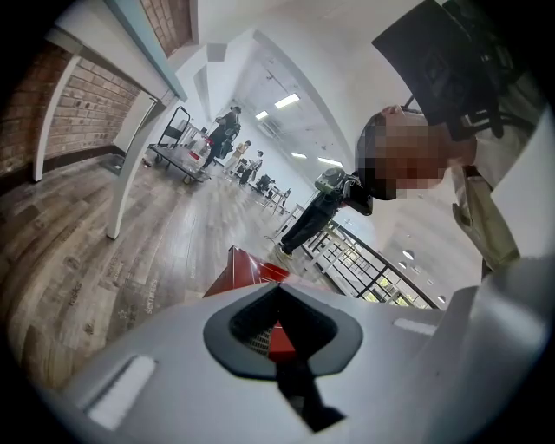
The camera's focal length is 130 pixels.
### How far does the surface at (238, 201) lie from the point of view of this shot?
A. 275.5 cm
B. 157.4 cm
A. 275.5 cm

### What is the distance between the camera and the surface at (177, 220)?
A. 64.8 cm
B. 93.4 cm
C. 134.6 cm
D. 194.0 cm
B. 93.4 cm

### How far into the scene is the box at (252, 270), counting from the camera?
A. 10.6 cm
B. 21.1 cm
B. 21.1 cm

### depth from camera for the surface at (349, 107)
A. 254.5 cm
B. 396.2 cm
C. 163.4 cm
C. 163.4 cm

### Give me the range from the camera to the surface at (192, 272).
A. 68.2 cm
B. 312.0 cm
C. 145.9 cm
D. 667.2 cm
A. 68.2 cm

